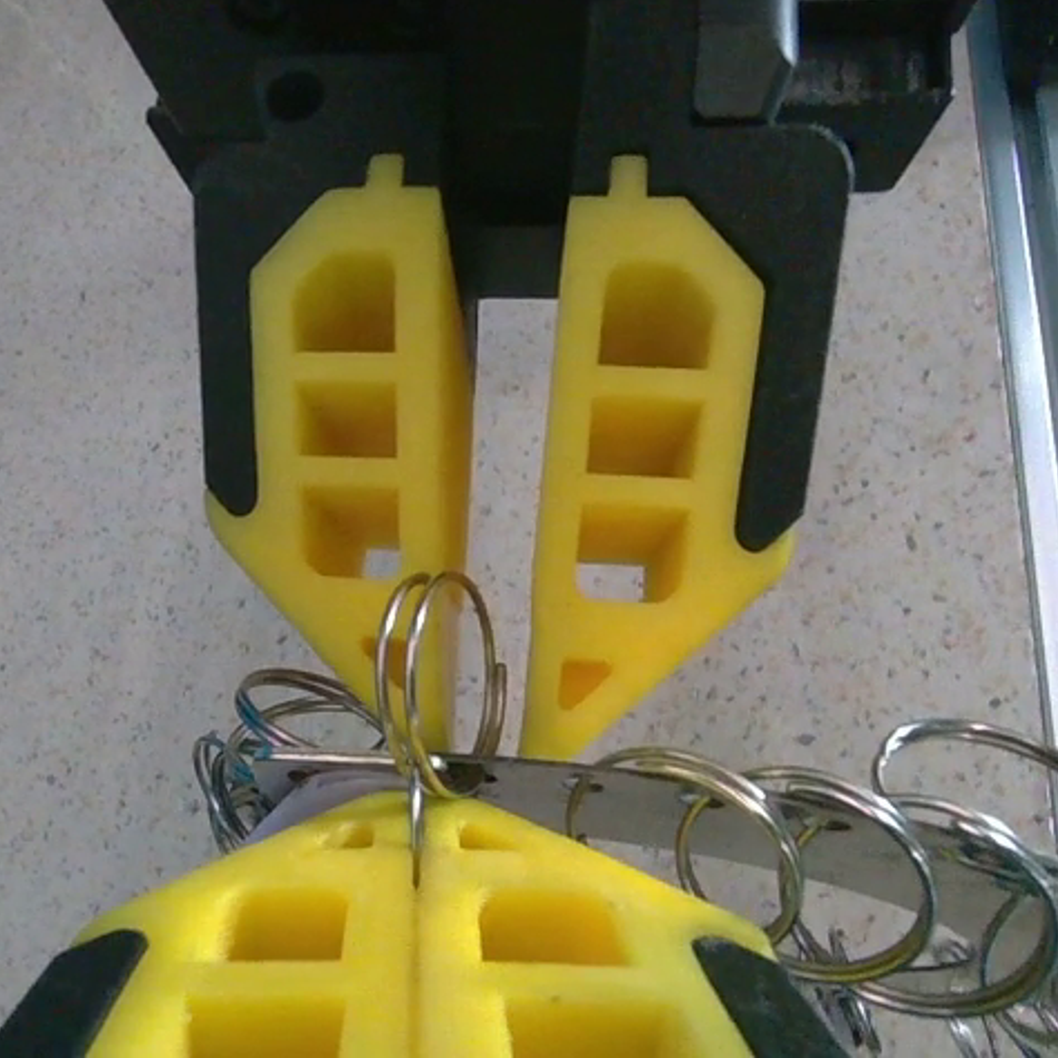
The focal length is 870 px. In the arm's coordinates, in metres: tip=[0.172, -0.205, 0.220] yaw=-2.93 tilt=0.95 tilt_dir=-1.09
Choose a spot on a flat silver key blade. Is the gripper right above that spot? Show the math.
Flat silver key blade: at (697, 795)
Where the gripper would land: (649, 892)
Gap right in the picture ≈ 0.028 m
Gap up in the picture ≈ 0.005 m
Picture right, in the arm's axes = (cos(yaw), sin(yaw)) = (cos(-2.93), sin(-2.93)) = (-0.978, -0.210)
Picture up, in the arm's axes = (-sin(yaw), cos(yaw)) = (0.210, -0.978)
Move = gap right × picture right + gap up × picture up = 0.028 × (-0.978, -0.210) + 0.005 × (0.210, -0.978) = (-0.026, -0.011) m
Goal = tip + move = (0.172, -0.205) + (-0.026, -0.011) = (0.146, -0.216) m
Length of the move = √((-0.026)² + (-0.011)²) = 0.028 m
Lined up (within 0.02 m)? 0.028 ≥ 0.02, so no
